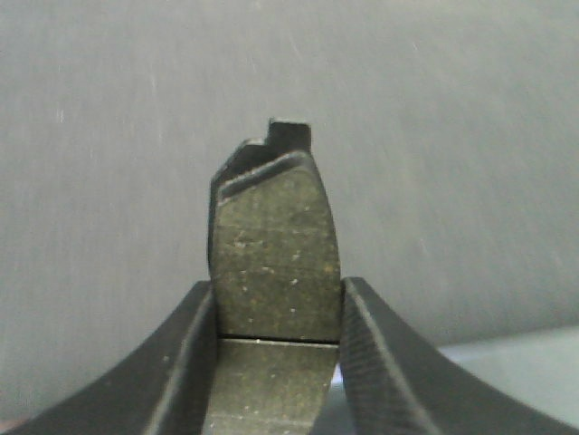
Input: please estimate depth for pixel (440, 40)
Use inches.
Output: 22.2 in
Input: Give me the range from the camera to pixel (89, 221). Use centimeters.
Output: 36.8 cm
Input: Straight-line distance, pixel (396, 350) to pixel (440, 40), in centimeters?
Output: 56.0 cm
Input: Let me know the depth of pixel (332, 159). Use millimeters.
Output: 431 mm
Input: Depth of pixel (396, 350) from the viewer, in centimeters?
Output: 8.3 cm
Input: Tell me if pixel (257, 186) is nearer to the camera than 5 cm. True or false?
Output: false
